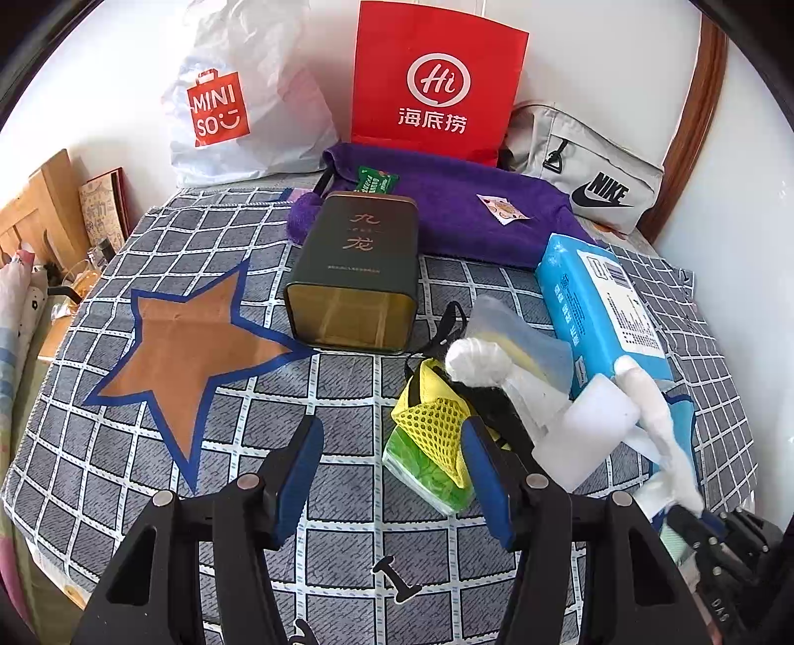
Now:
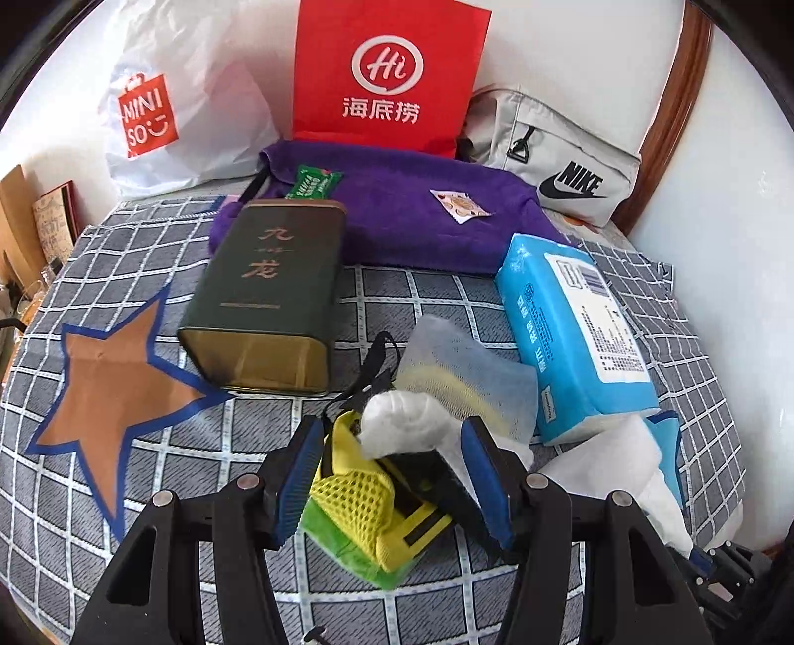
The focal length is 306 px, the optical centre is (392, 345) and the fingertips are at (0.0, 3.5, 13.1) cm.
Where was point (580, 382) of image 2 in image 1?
[607, 350]
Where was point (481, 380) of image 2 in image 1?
[528, 347]
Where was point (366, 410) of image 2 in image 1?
[449, 351]
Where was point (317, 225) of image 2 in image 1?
[398, 215]
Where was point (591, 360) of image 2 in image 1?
[615, 334]
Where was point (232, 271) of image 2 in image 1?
[331, 244]
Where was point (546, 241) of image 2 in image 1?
[578, 241]
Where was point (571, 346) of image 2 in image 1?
[599, 322]
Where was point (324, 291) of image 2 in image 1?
[412, 264]
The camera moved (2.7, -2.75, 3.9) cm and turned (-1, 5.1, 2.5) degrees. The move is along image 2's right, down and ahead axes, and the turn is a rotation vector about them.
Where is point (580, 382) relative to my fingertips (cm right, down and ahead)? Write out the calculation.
Match in image 1: (607, 350)
Lens distortion: too large to triangulate
Depth by eye ≈ 14.9 cm
Right of the camera ≈ 10.7 cm
Down from the camera ≈ 2.1 cm
Offset = (right, down, depth) - fingertips = (10.7, 2.1, 14.9) - (0.0, 3.5, 13.1) = (10.7, -1.4, 1.8) cm
Between the fingers? no
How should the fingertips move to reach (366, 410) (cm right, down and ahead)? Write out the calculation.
Match in image 1: (449, 351)
Lens distortion: small
Corrected for the turn = (449, 351) rotated by (1, -5.1, -2.5) degrees = (421, 344)
Parallax in y = 344 - 410 = -66 px
Pixels from centre = 344 - 345 = -1 px
Depth = (focal length · move down - pixels from centre · move ahead) / parallax = (306 · (-2.75) - (-1) · 3.9) / (-66) = (-841.5 - (-3.9)) / (-66) = -837.6 / (-66) = 12.7 cm
Right of the camera = (x - centre x) · depth / focal length = (366 - 392) · 12.7 / 306 = -1.1 cm
Down from the camera = (y - centre y) · depth / focal length = (410 - 345) · 12.7 / 306 = 2.7 cm
Offset = (right, down, depth) - fingertips = (-1.1, 2.7, 12.7) - (0.0, 3.5, 13.1) = (-1.1, -0.8, -0.4) cm
Between the fingers? yes
